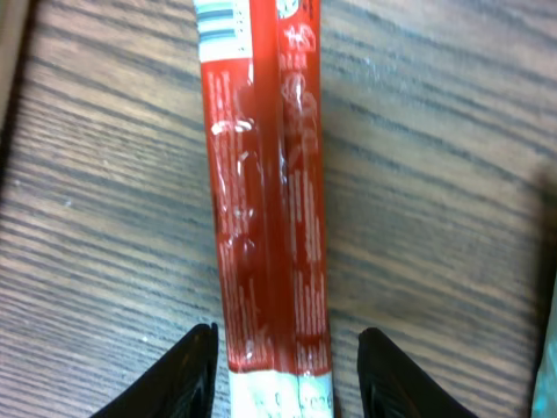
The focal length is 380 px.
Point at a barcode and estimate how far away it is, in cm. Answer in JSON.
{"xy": [215, 47], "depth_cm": 8.4}
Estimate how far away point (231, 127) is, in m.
0.09
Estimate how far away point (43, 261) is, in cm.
11.0
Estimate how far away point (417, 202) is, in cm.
10.3
